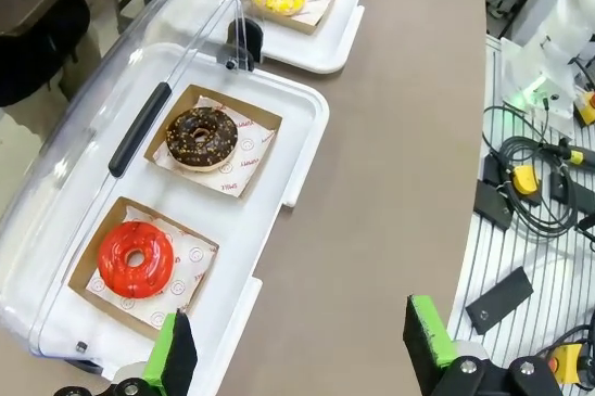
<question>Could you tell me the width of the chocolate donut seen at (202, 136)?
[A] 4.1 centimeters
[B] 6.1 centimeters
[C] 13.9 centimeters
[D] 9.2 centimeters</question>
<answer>[D] 9.2 centimeters</answer>
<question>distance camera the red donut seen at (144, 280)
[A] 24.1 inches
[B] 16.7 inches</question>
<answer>[B] 16.7 inches</answer>
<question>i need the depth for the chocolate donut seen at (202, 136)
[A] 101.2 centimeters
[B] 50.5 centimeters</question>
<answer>[B] 50.5 centimeters</answer>
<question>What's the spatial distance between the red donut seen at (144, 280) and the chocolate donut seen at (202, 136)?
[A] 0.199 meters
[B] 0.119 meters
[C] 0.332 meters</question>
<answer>[A] 0.199 meters</answer>
